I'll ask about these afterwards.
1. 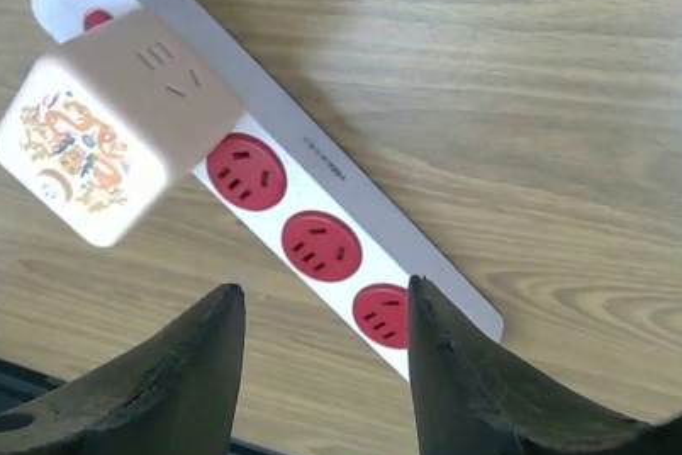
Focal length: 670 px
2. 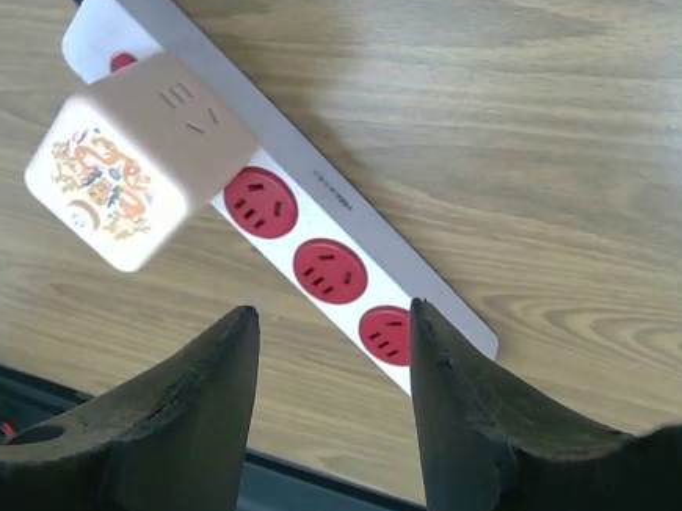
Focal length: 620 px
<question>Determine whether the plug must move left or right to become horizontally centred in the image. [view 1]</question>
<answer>right</answer>
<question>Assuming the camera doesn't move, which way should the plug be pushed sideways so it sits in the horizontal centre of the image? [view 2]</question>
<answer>right</answer>
